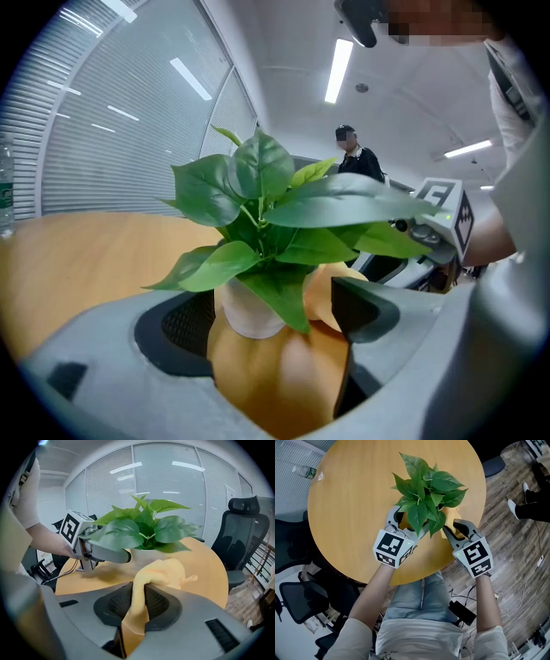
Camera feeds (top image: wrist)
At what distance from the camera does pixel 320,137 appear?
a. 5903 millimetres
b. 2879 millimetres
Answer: b
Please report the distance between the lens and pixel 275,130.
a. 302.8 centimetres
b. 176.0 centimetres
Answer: a
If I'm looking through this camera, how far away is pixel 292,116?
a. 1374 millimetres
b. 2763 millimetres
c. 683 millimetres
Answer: b
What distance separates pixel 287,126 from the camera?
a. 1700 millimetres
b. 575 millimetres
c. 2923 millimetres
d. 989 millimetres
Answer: c
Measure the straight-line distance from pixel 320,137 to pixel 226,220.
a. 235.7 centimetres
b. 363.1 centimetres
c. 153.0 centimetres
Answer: b
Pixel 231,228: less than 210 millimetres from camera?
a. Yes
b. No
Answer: a
